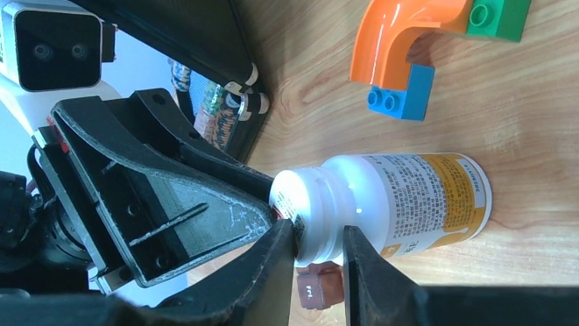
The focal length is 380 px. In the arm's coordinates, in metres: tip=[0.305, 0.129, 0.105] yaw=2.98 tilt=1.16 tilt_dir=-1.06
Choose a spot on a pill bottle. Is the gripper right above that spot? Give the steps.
Pill bottle: at (413, 197)
Spot straight below the gripper: (471, 208)
Offset right in the image ≈ 0.011 m, ignoring height (the point only appears left of the landing spot because of the viewpoint)
Offset up in the image ≈ 0.011 m
Image right, in the arm's axes = (cos(yaw), sin(yaw)) = (cos(2.98), sin(2.98)) = (-0.987, 0.161)
Image up, in the arm's axes = (-sin(yaw), cos(yaw)) = (-0.161, -0.987)
Move = offset right × image right + offset up × image up = 0.011 × (-0.987, 0.161) + 0.011 × (-0.161, -0.987) = (-0.013, -0.009) m
Goal = tip + move = (0.305, 0.129) + (-0.013, -0.009) = (0.292, 0.120) m
Distance to move = √((-0.013)² + (-0.009)²) = 0.016 m
Lined up (within 0.02 m)? 0.016 < 0.02, so yes
